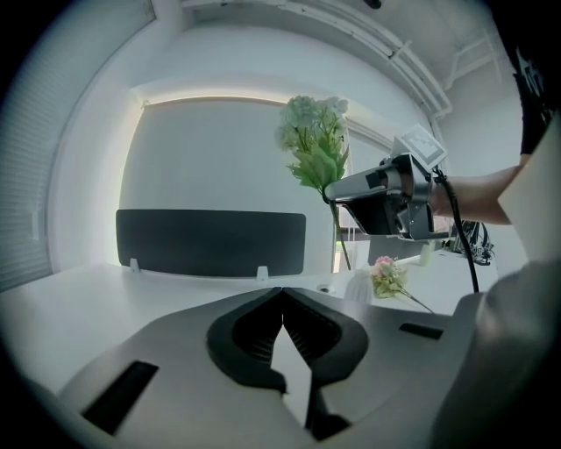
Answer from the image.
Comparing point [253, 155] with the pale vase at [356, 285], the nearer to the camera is the pale vase at [356, 285].
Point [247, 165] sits 0.61 metres from the camera.
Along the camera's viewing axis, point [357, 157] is 0.81 metres out.
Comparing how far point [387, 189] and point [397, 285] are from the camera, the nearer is point [387, 189].
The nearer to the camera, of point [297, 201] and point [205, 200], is point [205, 200].
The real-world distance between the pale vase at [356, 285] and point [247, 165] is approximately 0.65 metres.
